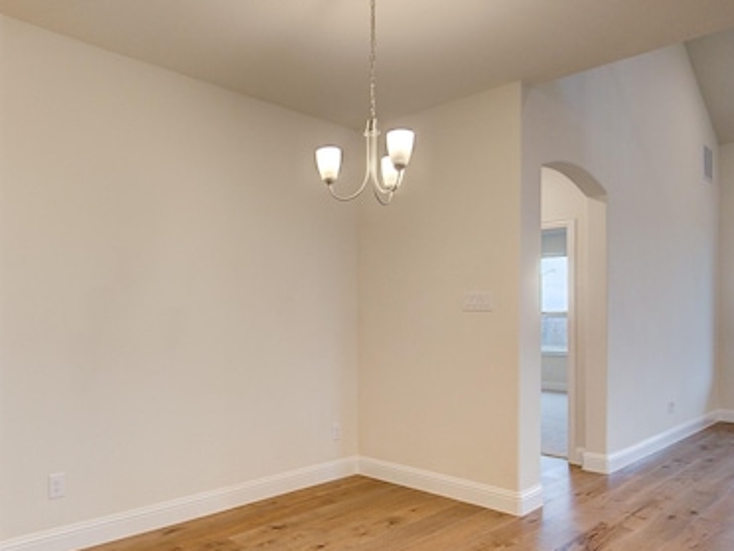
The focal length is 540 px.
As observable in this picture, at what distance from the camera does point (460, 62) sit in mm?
3279

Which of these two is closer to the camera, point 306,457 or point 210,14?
point 210,14

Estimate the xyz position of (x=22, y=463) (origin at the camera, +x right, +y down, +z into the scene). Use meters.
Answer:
(-1.66, 0.90, 2.36)

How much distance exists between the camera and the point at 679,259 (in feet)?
19.8

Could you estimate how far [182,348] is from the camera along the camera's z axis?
307cm

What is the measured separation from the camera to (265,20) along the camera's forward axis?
8.81ft

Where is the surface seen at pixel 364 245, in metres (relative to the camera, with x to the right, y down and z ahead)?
(-0.05, -0.22, 4.31)

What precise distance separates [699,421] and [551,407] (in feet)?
5.23

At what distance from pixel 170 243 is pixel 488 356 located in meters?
2.09

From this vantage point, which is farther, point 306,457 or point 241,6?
point 306,457

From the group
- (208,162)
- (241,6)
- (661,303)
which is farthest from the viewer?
(661,303)

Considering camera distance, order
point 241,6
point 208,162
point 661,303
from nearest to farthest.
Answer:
point 241,6 → point 208,162 → point 661,303

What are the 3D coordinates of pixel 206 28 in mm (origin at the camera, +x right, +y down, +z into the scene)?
(-819, -1227, 2715)

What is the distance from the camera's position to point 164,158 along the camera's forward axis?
3.05 m

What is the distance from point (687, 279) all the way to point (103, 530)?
5998mm

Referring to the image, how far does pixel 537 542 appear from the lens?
3046mm

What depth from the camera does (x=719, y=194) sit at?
7237mm

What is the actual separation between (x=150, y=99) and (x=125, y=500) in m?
2.25

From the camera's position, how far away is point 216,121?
3.36 meters

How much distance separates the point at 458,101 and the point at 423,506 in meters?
2.67

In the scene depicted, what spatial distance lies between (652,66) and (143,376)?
530 centimetres

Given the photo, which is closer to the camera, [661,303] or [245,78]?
[245,78]

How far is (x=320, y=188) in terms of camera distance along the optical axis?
4.01m
